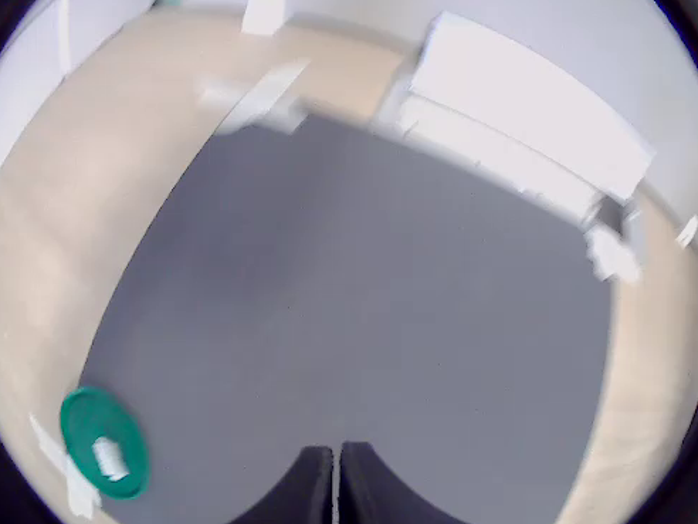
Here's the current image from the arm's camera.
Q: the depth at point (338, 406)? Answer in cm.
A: ~22.5 cm
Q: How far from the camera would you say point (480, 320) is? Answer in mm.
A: ~264 mm
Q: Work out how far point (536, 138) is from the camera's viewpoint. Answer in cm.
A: ~37.0 cm
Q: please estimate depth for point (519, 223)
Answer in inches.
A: ~12.1 in
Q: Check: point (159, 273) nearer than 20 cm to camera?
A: no
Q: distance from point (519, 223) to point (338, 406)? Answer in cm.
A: ~20.6 cm
